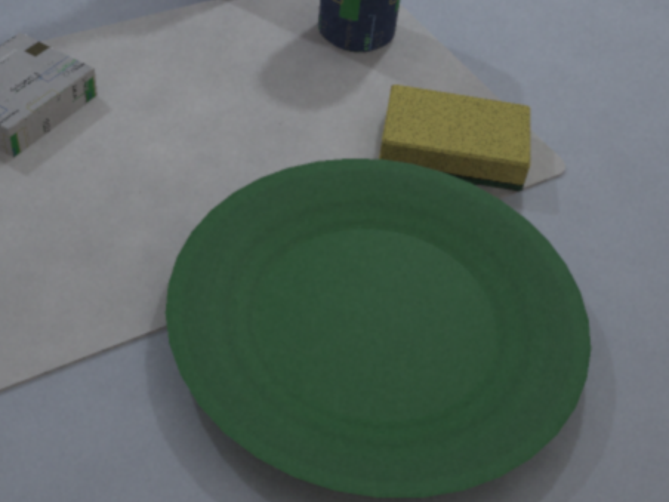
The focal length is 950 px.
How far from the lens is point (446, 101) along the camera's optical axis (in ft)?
2.32

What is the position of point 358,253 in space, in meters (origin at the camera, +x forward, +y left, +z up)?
(0.630, -0.016, -0.002)

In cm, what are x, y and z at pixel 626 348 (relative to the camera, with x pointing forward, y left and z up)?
(60.5, -18.5, -6.2)

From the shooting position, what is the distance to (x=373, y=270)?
2.038 ft

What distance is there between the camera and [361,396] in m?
0.56

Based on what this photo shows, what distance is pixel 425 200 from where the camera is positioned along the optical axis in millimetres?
657

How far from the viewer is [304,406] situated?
54.5 cm

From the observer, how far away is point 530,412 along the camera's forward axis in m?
0.55

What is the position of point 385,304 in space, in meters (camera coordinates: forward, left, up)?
(0.603, -0.032, -0.034)

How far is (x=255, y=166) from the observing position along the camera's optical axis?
68.3cm

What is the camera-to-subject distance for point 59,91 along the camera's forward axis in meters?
0.68

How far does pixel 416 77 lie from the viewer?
770mm
